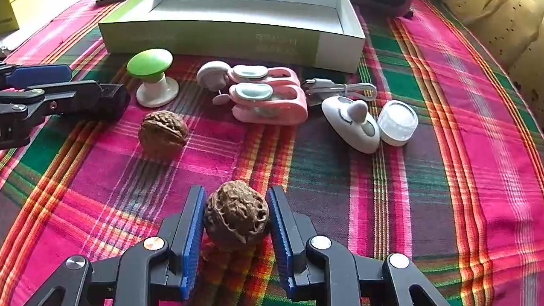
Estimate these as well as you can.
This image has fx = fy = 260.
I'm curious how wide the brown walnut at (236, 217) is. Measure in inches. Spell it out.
One inch.
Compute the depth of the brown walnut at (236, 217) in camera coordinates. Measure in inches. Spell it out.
Four inches.
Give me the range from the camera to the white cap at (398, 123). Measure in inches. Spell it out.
Six inches.
